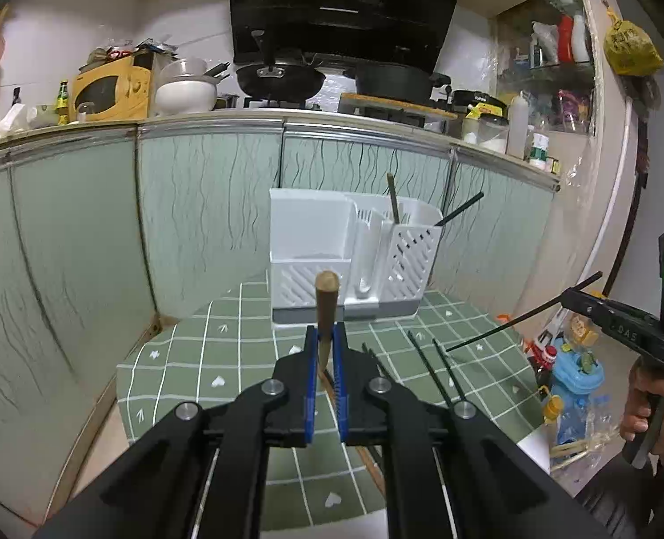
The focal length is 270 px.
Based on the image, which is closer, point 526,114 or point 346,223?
point 346,223

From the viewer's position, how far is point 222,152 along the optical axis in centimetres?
62.9

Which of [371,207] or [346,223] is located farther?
[371,207]

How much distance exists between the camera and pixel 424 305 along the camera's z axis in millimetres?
492

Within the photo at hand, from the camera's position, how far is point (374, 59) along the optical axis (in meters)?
0.93

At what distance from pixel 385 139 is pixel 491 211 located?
1.242ft

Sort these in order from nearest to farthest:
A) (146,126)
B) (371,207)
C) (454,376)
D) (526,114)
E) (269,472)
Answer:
(269,472), (454,376), (371,207), (146,126), (526,114)

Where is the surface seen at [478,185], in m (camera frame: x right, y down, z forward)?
(0.412, -0.235, 0.665)

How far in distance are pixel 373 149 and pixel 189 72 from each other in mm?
565

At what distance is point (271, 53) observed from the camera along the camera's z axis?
23.14 inches

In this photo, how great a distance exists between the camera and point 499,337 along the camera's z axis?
0.41 metres

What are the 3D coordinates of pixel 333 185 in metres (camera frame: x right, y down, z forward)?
(0.005, -0.217, 0.683)

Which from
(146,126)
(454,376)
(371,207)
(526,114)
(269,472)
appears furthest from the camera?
(526,114)

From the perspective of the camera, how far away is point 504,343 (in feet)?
1.30

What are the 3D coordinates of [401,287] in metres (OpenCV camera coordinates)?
(0.104, 0.028, 0.403)

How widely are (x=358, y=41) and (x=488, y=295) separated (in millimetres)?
1130

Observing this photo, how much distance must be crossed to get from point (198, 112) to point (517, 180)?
36.58 inches

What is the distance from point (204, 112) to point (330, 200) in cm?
52.1

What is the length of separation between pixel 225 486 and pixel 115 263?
0.82 meters

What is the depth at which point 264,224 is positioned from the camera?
0.72 metres

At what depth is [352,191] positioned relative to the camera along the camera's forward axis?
691mm

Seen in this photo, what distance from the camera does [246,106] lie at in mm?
846

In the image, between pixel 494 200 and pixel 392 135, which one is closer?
pixel 392 135
